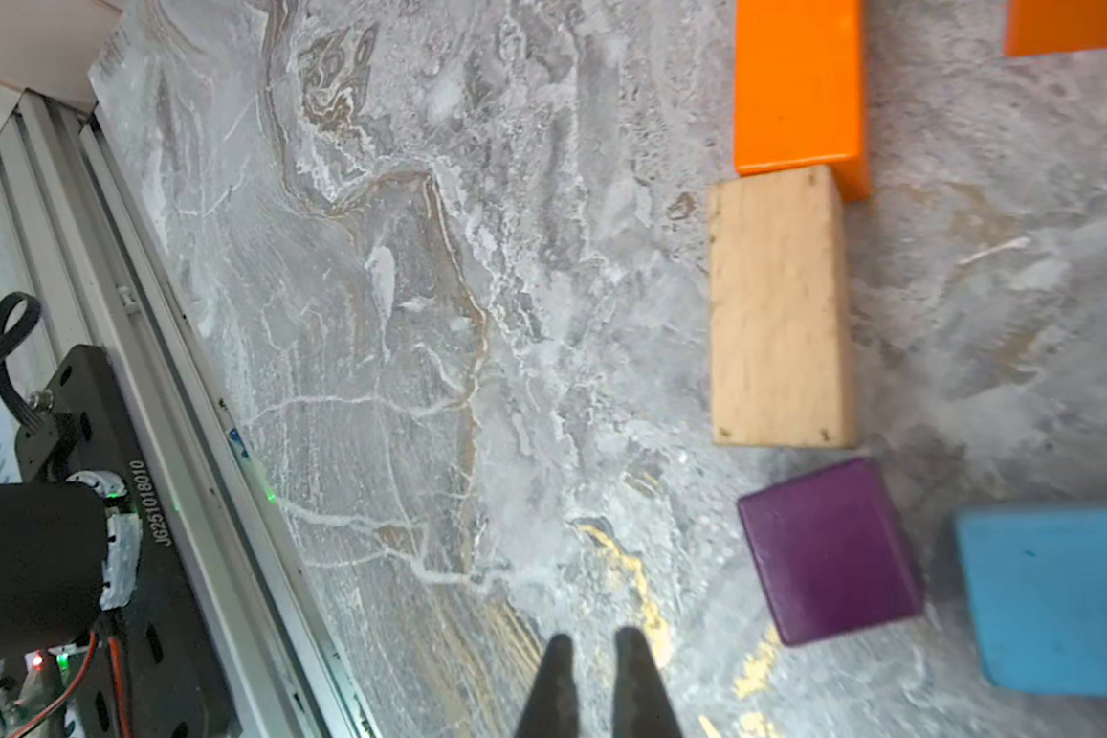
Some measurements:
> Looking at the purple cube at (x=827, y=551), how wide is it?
roughly 30mm
